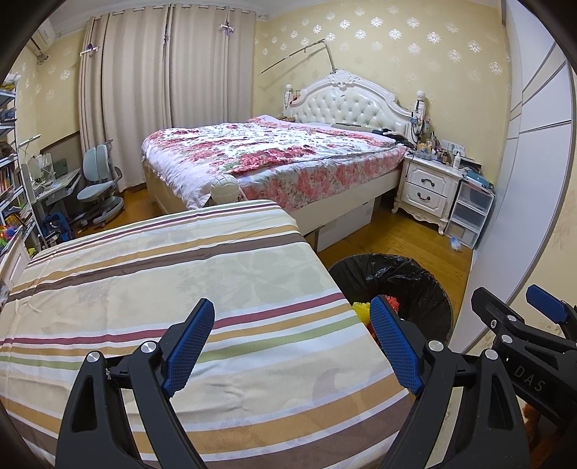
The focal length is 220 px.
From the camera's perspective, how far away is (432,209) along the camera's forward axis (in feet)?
5.132

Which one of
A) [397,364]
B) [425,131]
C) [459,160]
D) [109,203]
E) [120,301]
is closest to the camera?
[397,364]

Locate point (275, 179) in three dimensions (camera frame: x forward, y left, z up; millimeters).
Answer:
(795, 60, 235)

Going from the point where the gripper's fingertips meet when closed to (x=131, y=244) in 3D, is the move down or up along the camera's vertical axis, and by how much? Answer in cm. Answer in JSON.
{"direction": "up", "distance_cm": 3.0}

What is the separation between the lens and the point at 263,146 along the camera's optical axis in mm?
1004

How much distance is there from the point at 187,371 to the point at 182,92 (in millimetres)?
3095

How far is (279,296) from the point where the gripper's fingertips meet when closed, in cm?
14.9

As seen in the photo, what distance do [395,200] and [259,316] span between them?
1.891 meters

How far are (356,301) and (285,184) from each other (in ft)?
1.830

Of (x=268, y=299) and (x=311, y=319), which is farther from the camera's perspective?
(x=268, y=299)

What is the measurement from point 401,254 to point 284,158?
1017mm

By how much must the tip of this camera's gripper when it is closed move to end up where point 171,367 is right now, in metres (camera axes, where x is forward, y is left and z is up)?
(-0.069, 0.043, -0.010)

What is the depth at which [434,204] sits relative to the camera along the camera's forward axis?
153.8cm

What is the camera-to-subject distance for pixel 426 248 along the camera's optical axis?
1.429 metres

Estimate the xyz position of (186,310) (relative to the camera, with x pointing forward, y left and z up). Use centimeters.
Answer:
(24.3, 13.0, -8.4)

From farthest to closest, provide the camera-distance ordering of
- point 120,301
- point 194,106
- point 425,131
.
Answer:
point 194,106
point 425,131
point 120,301

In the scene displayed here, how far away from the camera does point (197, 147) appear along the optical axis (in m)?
1.106

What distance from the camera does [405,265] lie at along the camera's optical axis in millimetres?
432

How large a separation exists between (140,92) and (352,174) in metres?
2.586

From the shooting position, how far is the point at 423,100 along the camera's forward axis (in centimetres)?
148.8

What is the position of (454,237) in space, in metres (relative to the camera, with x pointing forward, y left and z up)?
(1.504, -1.386, 0.040)

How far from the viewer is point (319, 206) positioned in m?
1.073

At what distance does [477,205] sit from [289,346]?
74.84 inches

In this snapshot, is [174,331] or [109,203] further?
[109,203]

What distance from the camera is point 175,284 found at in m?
0.278

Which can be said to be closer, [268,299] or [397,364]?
[397,364]

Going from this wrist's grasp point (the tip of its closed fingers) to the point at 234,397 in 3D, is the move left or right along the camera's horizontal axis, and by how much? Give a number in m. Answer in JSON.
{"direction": "left", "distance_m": 0.053}
